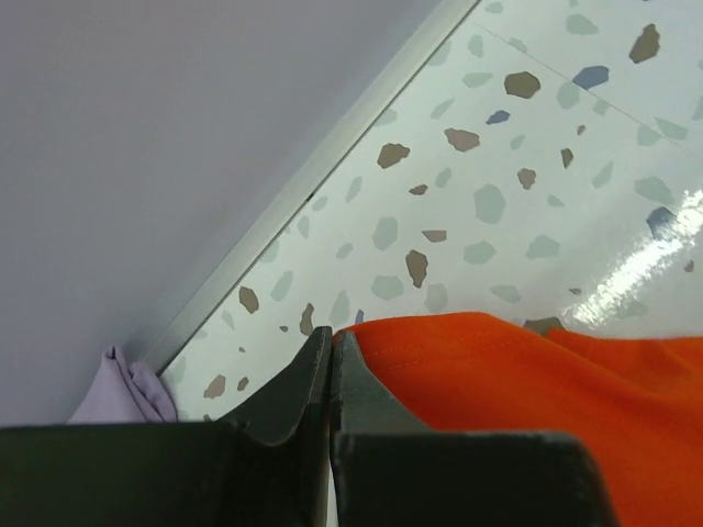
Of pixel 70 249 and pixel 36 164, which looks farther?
pixel 70 249

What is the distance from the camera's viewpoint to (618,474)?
16.8 centimetres

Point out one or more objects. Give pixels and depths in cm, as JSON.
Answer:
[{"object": "hem", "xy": [494, 351], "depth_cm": 19.7}, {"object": "metal rail", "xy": [319, 165], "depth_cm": 27.7}, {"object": "pale lavender t-shirt", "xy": [126, 387], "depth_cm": 28.0}]

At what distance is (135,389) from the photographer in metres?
0.281

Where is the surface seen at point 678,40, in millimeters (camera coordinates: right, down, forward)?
(148, -105, 197)

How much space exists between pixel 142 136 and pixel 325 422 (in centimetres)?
17.9

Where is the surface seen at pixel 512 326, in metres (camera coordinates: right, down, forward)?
(0.071, 0.027, 0.197)

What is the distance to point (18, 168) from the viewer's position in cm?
17.5

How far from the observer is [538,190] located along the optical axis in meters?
0.212

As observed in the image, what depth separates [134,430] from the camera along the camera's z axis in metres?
0.034

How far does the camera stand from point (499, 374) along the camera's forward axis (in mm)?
193

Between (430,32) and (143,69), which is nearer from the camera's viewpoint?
(143,69)

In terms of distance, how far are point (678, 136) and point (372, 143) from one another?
5.99 inches

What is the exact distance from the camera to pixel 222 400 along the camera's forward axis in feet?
0.898

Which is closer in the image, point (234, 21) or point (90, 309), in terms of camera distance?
point (234, 21)

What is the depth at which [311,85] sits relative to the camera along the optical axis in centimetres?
24.5

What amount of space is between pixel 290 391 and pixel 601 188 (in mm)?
181

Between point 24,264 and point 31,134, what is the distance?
0.072m
